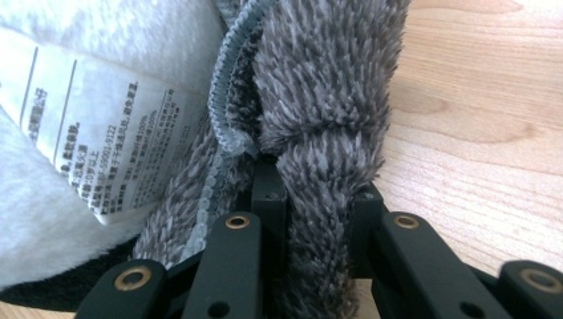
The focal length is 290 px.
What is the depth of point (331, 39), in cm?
7.3
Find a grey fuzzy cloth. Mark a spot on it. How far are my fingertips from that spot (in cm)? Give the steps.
Where the fingertips would meet: pixel (303, 176), depth ≈ 11.2 cm
Grey fuzzy cloth: pixel (307, 63), depth ≈ 7.6 cm
Forward = object depth − fingertip depth = 7.6 − 11.2 = -3.6 cm
Right of the fingertips ≈ -0.2 cm
Down from the fingertips ≈ -3.2 cm
Total distance = √(forward² + right² + down²) = √((-3.6)² + (-0.2)² + (-3.2)²) = 4.8 cm
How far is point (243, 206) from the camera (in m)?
0.09
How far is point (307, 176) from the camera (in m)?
0.08
